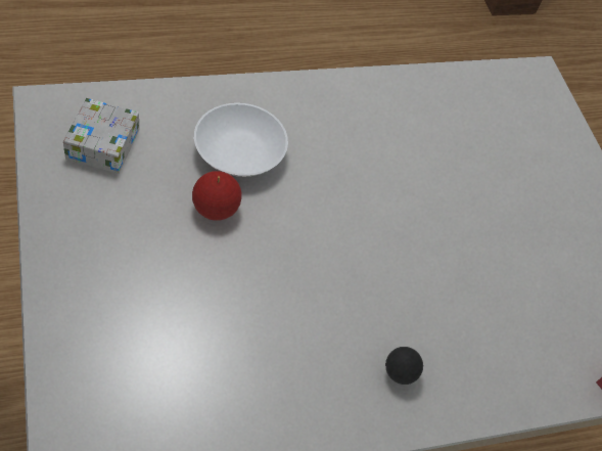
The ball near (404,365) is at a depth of 0.892 meters.
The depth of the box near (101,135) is 1.015 meters.
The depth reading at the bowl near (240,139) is 1.087 meters.
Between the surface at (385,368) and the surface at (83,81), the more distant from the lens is the surface at (83,81).
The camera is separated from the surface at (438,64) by 1.234 meters.
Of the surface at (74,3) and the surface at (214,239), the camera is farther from the surface at (74,3).
